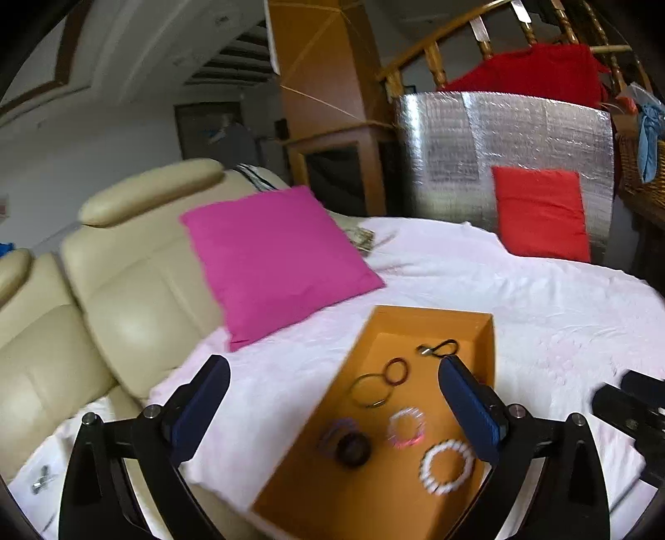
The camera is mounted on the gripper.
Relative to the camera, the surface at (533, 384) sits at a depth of 27 cm.
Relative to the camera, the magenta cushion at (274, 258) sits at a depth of 53 cm.
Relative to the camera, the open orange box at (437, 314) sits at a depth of 38 cm.
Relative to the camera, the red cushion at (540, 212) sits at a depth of 66 cm.
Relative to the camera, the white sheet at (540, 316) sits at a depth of 38 cm.
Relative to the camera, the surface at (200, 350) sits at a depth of 49 cm.
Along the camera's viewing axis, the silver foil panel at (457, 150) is 86 cm out.
